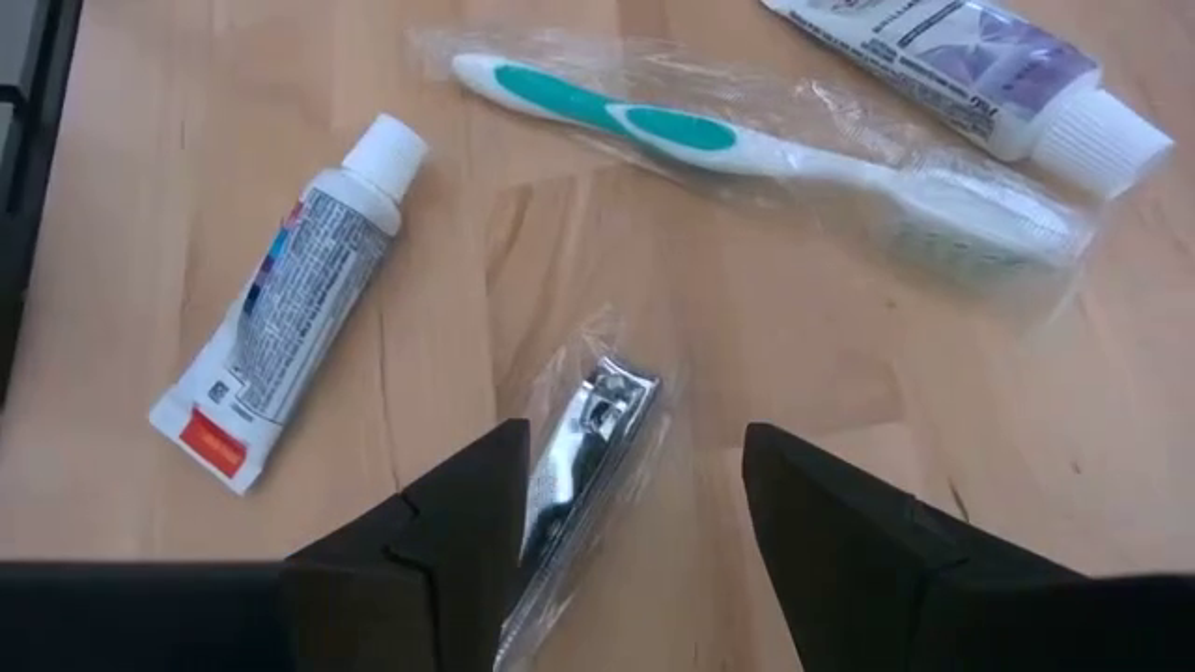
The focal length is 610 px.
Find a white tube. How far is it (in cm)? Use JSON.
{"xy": [221, 411], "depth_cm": 15.2}
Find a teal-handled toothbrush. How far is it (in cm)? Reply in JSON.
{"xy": [984, 230], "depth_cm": 12.2}
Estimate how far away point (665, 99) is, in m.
0.167
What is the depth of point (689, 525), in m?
0.133
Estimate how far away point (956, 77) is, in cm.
13.5
